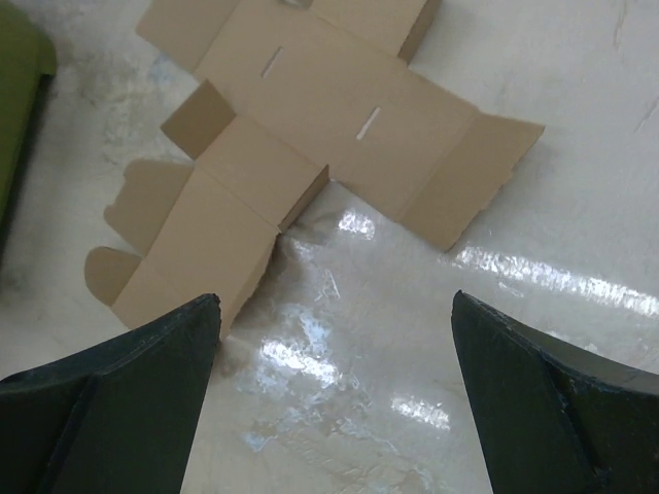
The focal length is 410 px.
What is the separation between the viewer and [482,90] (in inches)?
11.27

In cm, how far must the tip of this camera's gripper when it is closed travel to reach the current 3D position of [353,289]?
15.5

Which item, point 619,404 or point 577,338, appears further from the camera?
point 577,338

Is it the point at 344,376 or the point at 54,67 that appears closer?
the point at 344,376

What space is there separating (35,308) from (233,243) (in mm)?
237

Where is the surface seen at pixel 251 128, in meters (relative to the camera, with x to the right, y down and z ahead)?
(-0.073, -0.106, 0.343)

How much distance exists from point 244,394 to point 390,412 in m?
0.12

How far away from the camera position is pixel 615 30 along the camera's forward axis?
26.3cm

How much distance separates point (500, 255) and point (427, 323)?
68mm

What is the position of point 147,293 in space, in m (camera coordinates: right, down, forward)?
(-0.171, 0.036, 0.363)

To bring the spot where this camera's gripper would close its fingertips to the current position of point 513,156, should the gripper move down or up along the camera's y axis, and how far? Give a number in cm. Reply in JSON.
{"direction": "up", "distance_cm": 7.5}

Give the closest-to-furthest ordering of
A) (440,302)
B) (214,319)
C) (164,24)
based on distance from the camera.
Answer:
(214,319)
(440,302)
(164,24)

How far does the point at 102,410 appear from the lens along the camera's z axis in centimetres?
7.5

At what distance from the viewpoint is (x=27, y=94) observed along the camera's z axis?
0.40m

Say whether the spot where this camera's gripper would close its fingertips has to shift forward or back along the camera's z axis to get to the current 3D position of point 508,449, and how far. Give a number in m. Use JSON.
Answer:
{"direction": "back", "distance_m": 0.050}

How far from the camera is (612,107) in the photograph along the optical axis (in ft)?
0.85

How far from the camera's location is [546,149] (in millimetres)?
270

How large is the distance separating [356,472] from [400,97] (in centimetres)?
27.9

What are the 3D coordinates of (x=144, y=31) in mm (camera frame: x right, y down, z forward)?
(-188, -217, 391)

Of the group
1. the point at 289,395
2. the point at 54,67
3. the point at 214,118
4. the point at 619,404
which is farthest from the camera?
the point at 54,67

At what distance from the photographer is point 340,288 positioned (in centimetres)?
30.7

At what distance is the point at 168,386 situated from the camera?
104 millimetres

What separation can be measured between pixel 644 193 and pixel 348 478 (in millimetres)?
275

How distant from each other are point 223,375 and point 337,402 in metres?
0.10

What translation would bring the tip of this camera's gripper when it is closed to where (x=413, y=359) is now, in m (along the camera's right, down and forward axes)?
(0.055, 0.057, 0.136)

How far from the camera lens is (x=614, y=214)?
0.833 ft

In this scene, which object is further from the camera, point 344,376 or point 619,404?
point 344,376
